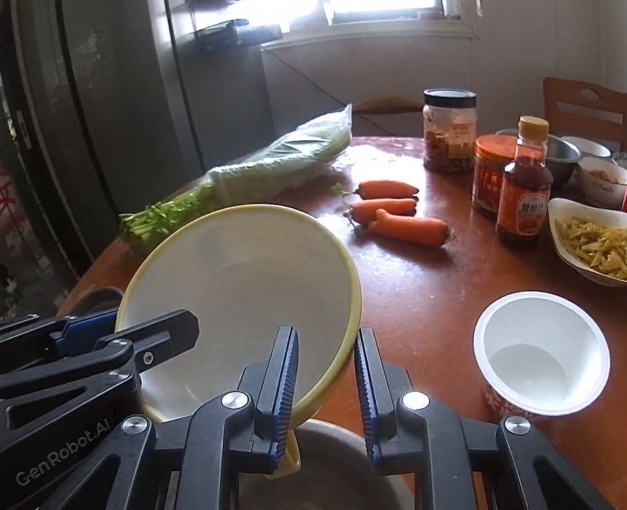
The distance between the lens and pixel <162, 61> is 756 millimetres.
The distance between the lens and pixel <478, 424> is 71 millimetres.
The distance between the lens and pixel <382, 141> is 712 millimetres.
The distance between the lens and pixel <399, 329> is 285 millimetres.
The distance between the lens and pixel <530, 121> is 272 millimetres.
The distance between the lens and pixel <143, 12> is 654 millimetres.
